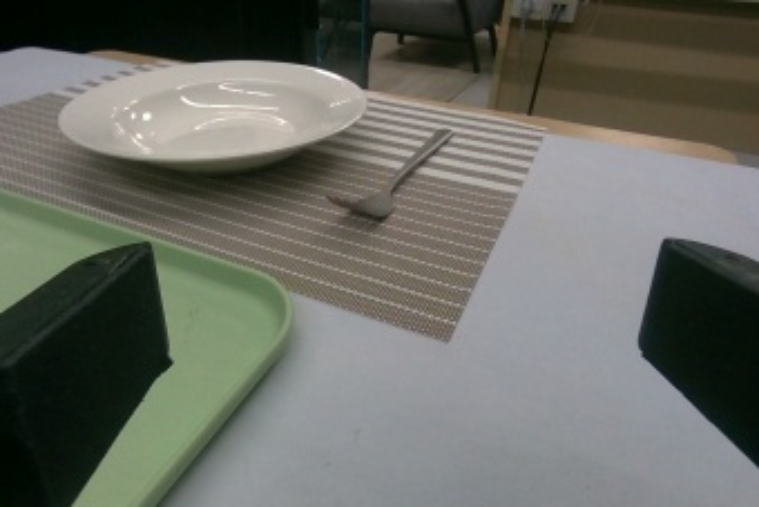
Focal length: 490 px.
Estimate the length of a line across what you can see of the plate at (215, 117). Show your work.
Real size ≈ 20.0 cm
Edges: (59, 116), (358, 116)
Size in the image = 358 - 59 = 299 px
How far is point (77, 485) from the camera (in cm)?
6.5
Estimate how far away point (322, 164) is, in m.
0.35
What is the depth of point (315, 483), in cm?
15.8
